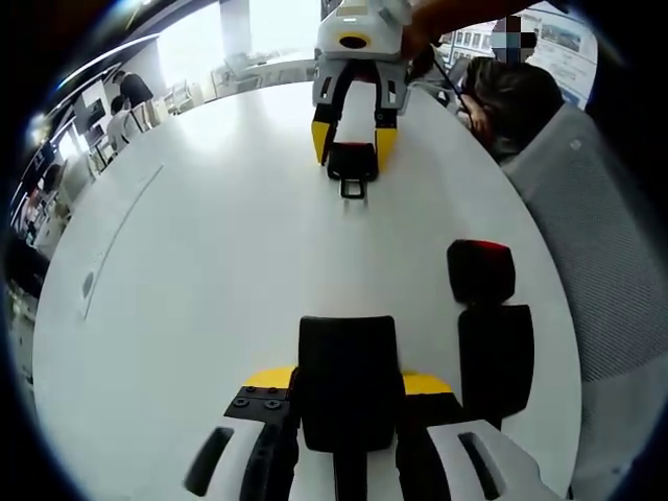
[request] Work out how far pixel (326, 118) is from pixel (400, 311).
a. 20.1 centimetres
b. 35.9 centimetres
[reply] a
[request] Give me the difference in range between pixel (326, 118) and pixel (400, 311), the first being farther.
a. 5.3 centimetres
b. 3.0 centimetres
[reply] a
[request] does pixel (314, 329) sit further than 20 centimetres away from the lens
a. Yes
b. No
[reply] b
